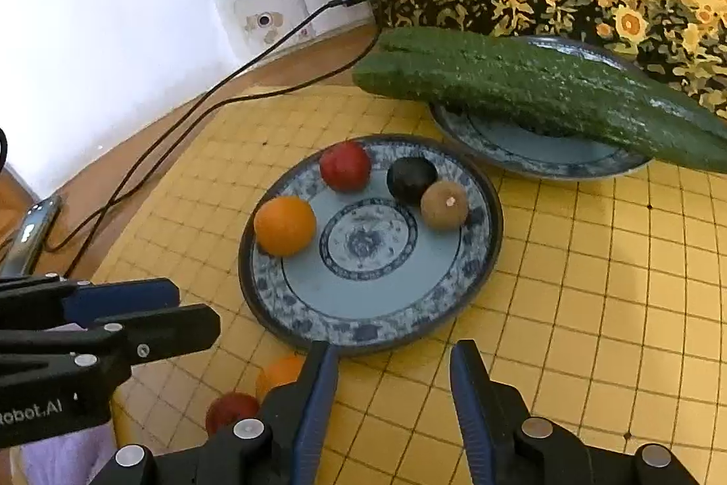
Question: Is it untrue that the orange near (283, 223) is not left of the brown kiwi?
Answer: yes

Question: From the camera's view, is the claim 'the orange near (283, 223) is not right of the brown kiwi' mistaken?
Answer: no

